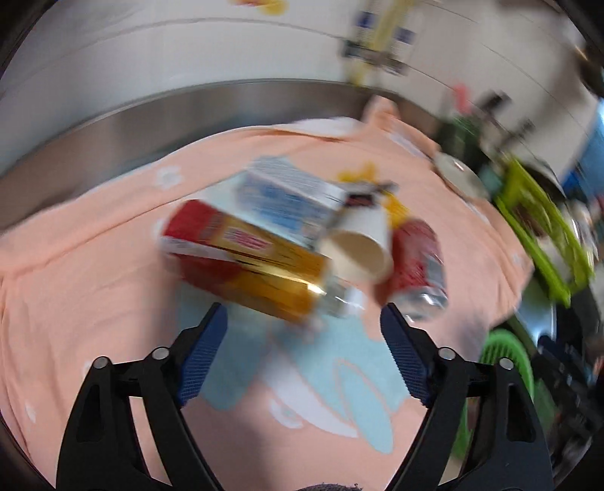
Can the hand, opened 40 millimetres, get around the paper cup? Return a boolean.
False

Which is the far one, the pink towel or the paper cup?
The paper cup

